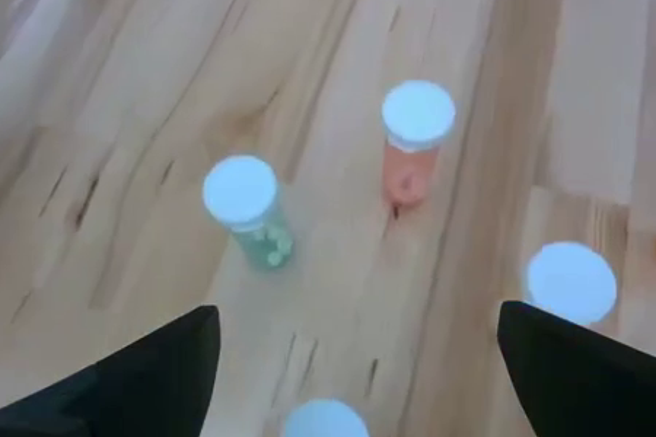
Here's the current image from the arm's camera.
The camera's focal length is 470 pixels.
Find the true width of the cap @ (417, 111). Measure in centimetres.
Just about 2.6 centimetres.
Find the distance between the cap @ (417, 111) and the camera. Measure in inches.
Roughly 6.7 inches from the viewpoint.
